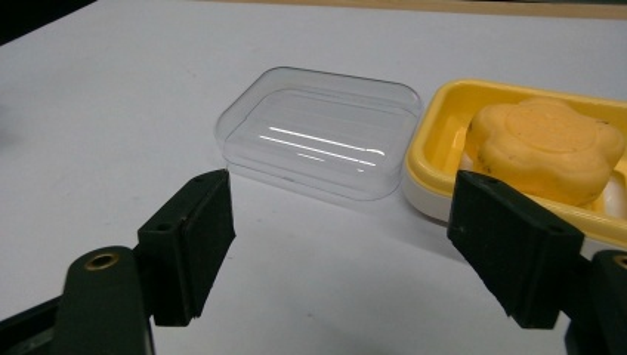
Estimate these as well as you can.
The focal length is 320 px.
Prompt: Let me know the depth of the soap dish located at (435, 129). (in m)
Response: 0.181 meters

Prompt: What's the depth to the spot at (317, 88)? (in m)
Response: 0.275 meters

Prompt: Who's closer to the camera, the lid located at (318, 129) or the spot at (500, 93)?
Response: the spot at (500, 93)

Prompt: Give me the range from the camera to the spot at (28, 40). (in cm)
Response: 42.5 centimeters

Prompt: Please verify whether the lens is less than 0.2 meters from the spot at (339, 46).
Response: nope

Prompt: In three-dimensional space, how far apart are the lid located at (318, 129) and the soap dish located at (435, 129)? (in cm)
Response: 8.7 centimeters

